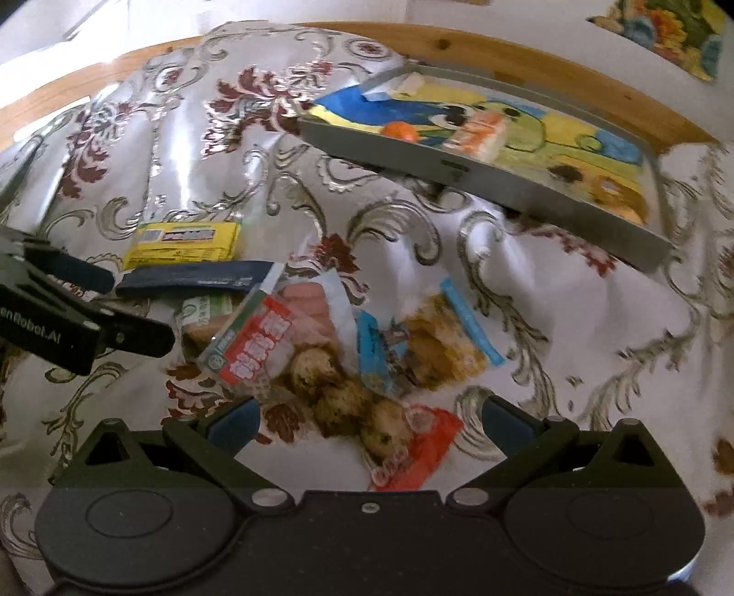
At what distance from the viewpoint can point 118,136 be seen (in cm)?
28.9

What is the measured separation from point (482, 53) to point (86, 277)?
0.540 m

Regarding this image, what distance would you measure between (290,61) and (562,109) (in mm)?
359

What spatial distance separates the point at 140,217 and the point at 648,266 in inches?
17.60

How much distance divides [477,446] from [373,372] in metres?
0.074

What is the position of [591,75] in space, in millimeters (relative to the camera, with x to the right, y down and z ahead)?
(304, -332, 310)

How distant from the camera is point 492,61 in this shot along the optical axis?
0.371 m

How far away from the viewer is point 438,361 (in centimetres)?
20.8

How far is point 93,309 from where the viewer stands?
0.353 ft

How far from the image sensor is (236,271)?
0.232 meters

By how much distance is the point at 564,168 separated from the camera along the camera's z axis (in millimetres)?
233

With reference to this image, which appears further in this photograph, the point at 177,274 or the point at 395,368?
the point at 177,274

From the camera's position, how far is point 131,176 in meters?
0.287

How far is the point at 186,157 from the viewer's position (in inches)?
11.52

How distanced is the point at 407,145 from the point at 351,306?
13.6 cm

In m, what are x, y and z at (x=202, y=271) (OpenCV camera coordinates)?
(-0.126, -0.033, 0.232)

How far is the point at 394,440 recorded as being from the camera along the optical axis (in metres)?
0.161

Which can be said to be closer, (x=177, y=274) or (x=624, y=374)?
(x=624, y=374)

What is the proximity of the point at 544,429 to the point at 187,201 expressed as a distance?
33.4cm

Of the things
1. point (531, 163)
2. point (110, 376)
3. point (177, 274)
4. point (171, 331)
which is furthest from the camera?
point (531, 163)

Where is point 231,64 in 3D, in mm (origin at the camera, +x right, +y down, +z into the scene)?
(-178, -321, 323)

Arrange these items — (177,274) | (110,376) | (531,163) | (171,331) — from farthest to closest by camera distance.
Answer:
(531,163)
(177,274)
(110,376)
(171,331)
